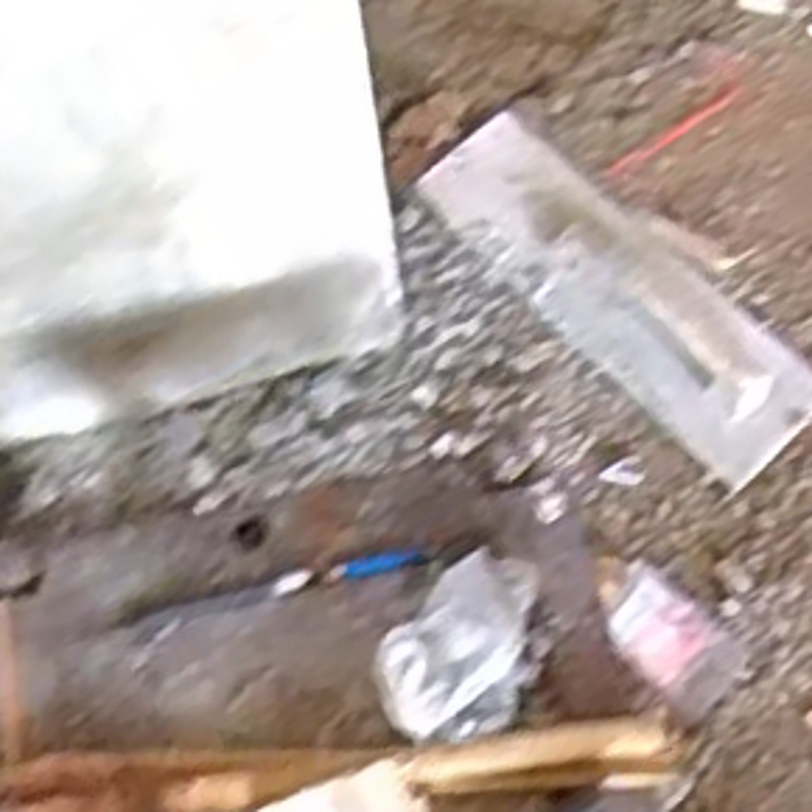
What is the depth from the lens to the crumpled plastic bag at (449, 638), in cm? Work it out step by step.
Edge pixels: (460, 558), (459, 742)
Physical size across the line of sight ≈ 13.1 cm
Size in pixels = √((460 - 459)² + (742 - 558)²) = 184 px
Focal length ≈ 1590 px
Depth = focal length · physical size / size in pixels = 1590 · 13.1 / 184 = 113.2 cm
